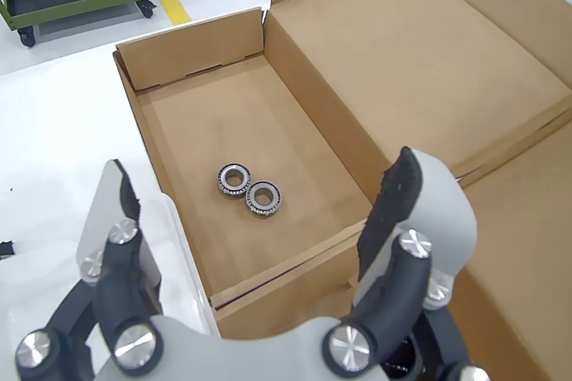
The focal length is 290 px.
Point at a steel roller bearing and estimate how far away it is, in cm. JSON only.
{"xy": [234, 177], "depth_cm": 32.9}
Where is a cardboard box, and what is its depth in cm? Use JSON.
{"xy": [427, 44], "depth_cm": 32.2}
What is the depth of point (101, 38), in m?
1.313
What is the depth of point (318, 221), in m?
0.308
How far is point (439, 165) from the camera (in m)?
0.094
